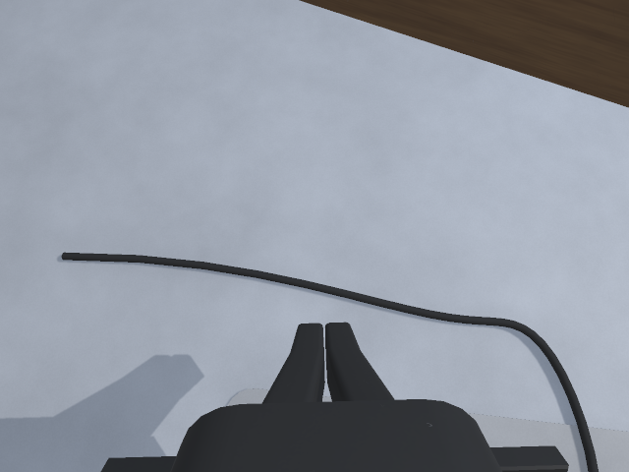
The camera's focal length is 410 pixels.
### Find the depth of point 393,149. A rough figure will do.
The depth is 26 centimeters.

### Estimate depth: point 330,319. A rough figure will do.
Its depth is about 23 centimeters.

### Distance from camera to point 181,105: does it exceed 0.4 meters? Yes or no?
No

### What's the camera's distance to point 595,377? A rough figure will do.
It's about 22 centimeters away.

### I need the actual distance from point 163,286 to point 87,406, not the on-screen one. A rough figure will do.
Somewhere around 7 centimeters.

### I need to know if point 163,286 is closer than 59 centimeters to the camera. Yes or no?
Yes

